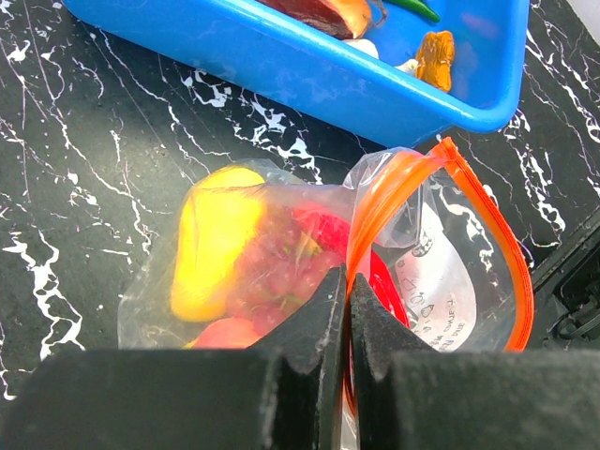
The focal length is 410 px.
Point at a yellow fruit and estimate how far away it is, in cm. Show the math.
Location: (220, 215)
Opposite edges: (180, 318), (239, 167)
Size in pixels = sqrt((239 - 180)^2 + (318 - 167)^2) = 162 px
Physical size: about 11.5 cm
Distance from the camera = focal length * physical size / size in pixels = 410 * 11.5 / 162 = 29.1 cm
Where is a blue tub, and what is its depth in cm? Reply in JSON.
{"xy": [229, 37], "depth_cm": 28.5}
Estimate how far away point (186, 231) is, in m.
0.279
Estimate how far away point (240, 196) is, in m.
0.281
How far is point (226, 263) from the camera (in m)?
0.267
